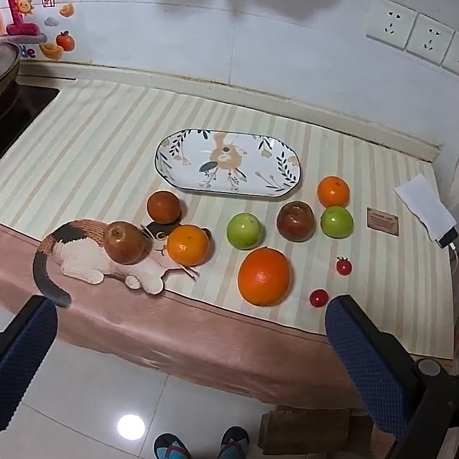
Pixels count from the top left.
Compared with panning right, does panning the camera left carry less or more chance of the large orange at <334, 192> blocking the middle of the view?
less
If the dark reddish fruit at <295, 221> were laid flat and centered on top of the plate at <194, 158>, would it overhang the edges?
no
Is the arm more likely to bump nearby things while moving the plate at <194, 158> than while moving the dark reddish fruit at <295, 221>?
yes
